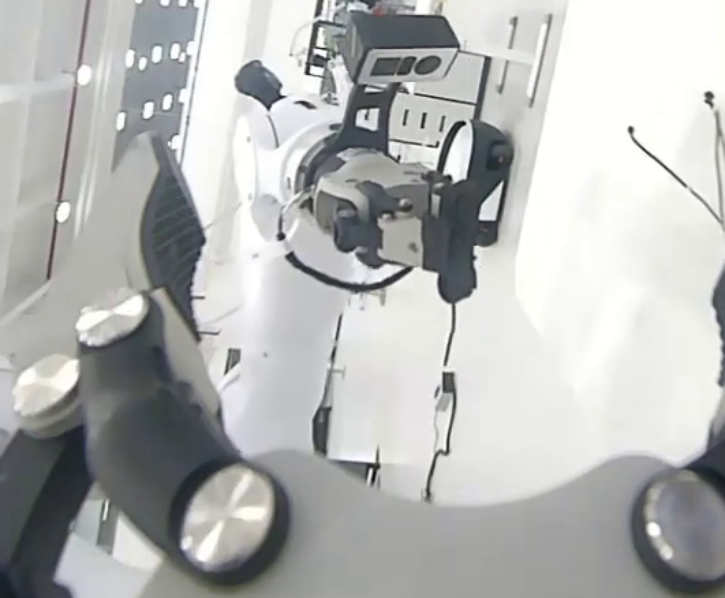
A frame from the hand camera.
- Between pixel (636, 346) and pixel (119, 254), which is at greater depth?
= pixel (636, 346)
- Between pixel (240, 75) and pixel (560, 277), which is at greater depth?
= pixel (240, 75)
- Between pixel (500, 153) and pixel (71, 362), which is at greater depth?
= pixel (500, 153)
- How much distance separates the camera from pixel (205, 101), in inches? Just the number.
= 279.0
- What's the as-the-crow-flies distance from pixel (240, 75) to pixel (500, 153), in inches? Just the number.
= 56.4
